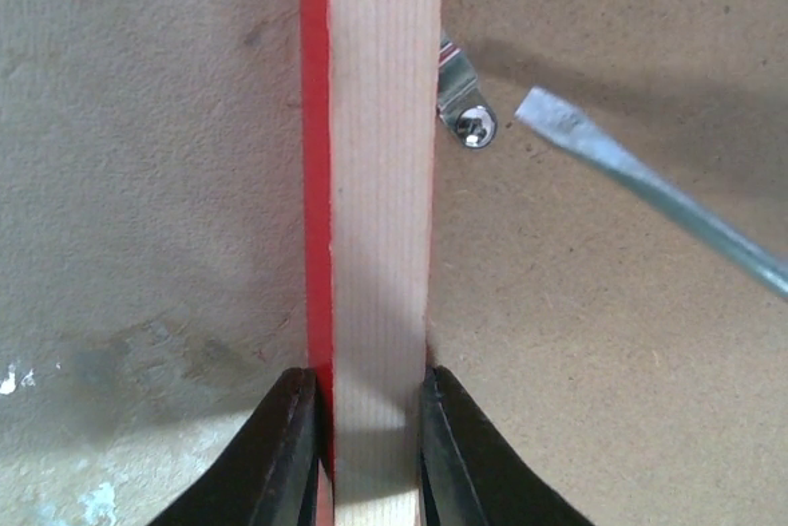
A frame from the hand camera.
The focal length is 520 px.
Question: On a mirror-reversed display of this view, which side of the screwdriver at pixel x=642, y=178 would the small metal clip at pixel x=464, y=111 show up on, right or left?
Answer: Right

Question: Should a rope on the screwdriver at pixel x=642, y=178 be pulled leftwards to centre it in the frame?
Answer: Yes

